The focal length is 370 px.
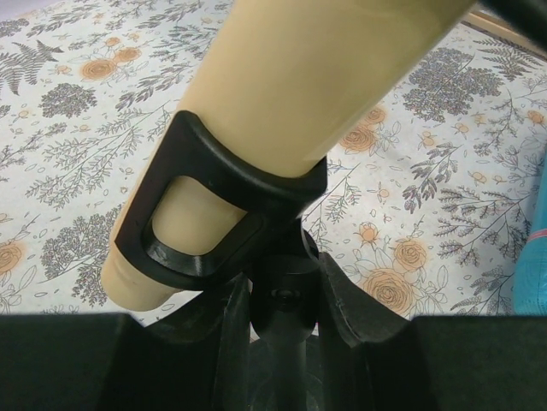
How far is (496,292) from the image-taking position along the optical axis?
0.920ft

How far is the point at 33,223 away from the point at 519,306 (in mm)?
392

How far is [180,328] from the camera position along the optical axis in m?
0.074

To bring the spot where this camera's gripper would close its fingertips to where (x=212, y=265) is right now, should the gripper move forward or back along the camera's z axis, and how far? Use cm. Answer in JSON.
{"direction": "back", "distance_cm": 5.8}

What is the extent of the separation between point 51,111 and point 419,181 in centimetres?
38.9

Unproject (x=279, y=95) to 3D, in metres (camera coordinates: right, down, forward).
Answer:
(0.001, -0.020, 0.066)

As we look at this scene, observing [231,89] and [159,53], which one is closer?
[231,89]

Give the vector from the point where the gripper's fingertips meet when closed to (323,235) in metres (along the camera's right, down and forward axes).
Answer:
(0.037, 0.006, 0.163)

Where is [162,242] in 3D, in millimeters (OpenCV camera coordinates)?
(-27, 9, 90)

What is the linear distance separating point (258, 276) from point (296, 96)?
58 mm

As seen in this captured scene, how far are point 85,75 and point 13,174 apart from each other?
5.94 inches

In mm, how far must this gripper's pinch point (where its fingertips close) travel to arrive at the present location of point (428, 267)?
191

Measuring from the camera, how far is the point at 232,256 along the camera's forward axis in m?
0.089

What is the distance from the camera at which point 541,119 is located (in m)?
0.394

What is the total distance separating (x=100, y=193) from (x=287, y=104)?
317 millimetres

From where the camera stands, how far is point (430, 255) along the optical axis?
300mm

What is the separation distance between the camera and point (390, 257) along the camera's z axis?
30.0cm

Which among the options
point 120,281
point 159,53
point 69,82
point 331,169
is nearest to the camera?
point 120,281

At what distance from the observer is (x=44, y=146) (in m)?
0.376

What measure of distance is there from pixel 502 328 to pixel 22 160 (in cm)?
42.8

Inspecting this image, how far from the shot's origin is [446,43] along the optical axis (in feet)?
1.575

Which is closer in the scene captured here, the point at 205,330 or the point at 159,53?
the point at 205,330

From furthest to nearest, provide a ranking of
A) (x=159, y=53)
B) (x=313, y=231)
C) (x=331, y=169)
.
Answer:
(x=159, y=53), (x=331, y=169), (x=313, y=231)

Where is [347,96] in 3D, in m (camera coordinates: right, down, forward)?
(0.014, -0.020, 0.068)

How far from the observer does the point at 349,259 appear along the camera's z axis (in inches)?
11.78

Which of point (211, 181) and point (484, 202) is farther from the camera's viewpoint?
point (484, 202)

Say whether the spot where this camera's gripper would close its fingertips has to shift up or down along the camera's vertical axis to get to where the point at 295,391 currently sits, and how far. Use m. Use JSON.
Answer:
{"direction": "down", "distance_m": 0.043}
